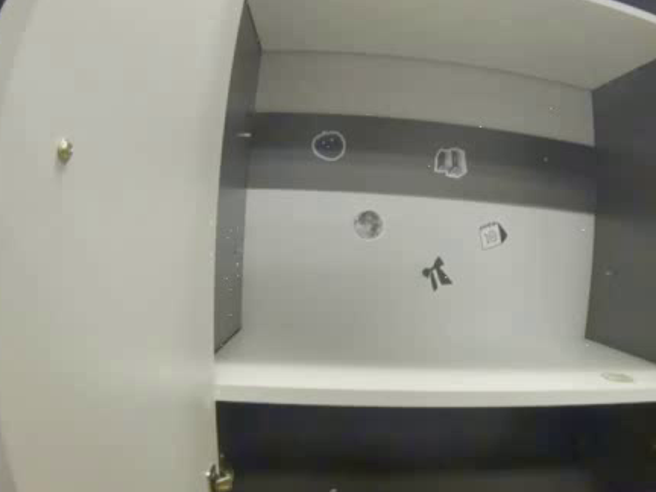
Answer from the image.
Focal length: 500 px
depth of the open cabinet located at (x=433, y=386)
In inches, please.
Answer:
14.0
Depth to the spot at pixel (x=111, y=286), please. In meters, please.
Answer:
0.187
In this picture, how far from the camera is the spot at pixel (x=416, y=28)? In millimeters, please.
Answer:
523
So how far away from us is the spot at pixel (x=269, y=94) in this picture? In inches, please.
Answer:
22.9
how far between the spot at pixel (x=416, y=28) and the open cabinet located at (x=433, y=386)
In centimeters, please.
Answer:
45.6
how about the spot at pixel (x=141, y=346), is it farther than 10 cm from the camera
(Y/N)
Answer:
Y
